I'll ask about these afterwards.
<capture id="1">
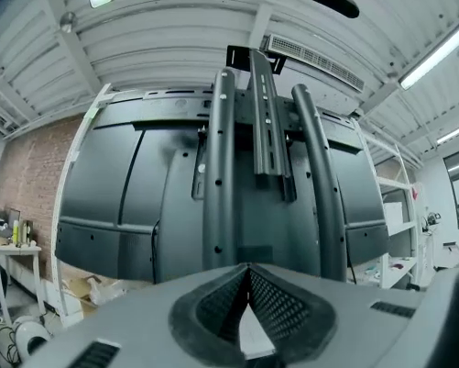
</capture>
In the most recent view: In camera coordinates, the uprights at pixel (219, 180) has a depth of 200mm.
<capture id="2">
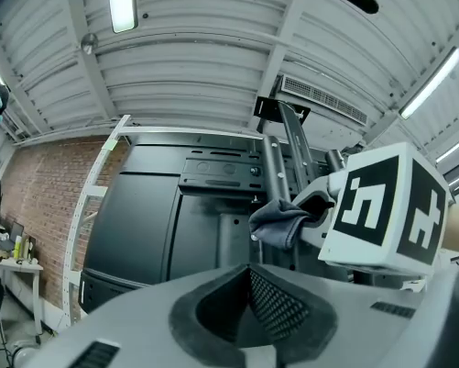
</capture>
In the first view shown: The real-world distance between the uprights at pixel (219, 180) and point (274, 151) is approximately 149mm.
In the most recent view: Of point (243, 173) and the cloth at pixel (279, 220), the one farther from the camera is point (243, 173).
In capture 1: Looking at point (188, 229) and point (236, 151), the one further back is point (236, 151).
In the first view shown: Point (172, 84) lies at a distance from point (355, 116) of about 2556mm.
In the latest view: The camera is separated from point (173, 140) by 536mm.
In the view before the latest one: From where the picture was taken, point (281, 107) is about 337mm away.
